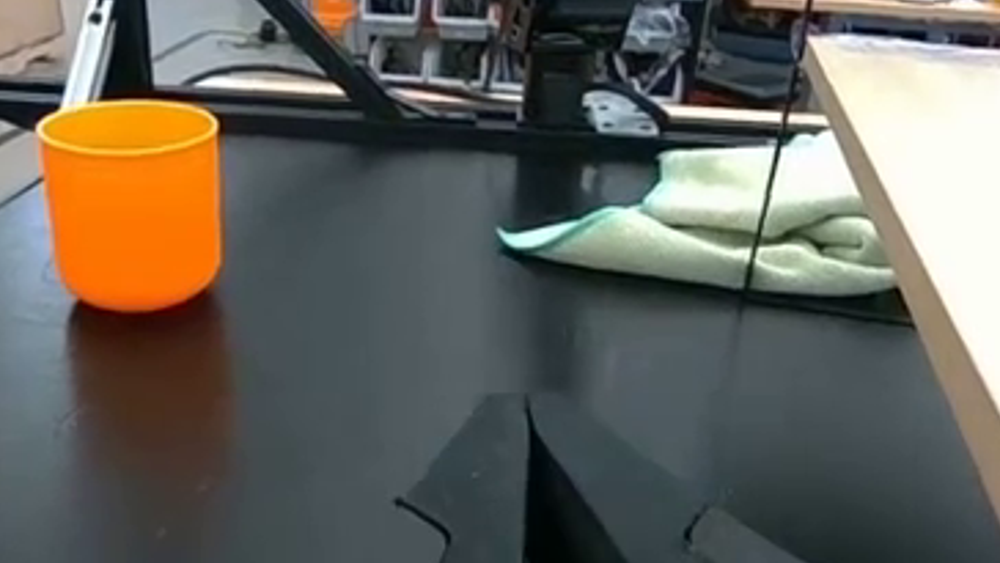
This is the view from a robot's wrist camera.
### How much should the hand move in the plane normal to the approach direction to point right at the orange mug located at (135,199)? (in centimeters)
15.2 left / 5.7 down

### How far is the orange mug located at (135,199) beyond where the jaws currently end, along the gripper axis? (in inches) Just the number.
12.1

